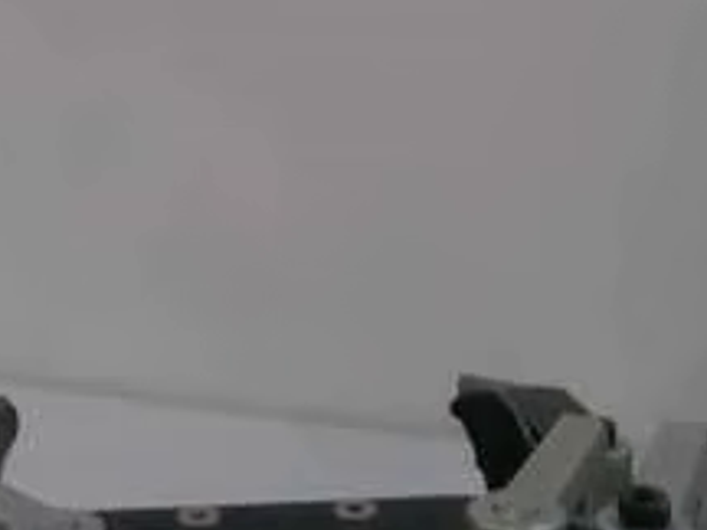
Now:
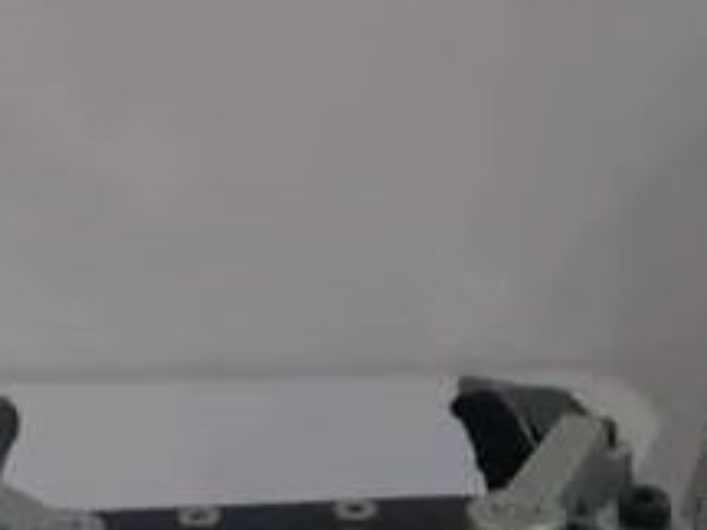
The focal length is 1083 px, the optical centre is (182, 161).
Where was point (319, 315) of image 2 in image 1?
[444, 375]
